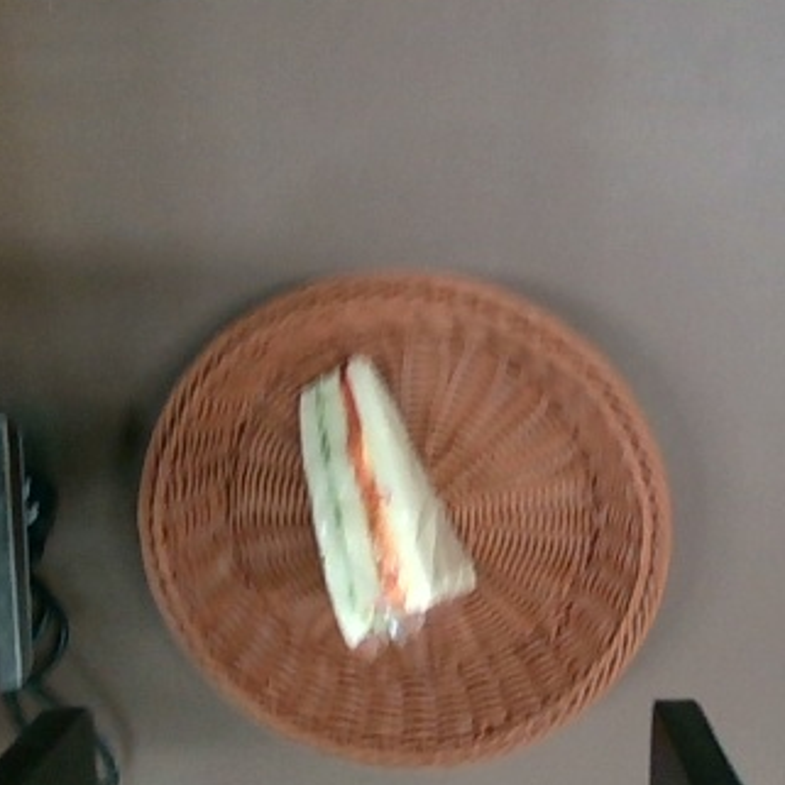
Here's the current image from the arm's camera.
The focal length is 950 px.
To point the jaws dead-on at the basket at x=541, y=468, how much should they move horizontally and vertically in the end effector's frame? Right: 4.0 cm; down: 4.8 cm
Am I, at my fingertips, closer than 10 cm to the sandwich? No
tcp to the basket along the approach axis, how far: Roughly 38.6 cm
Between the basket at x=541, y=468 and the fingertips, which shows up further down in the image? The fingertips
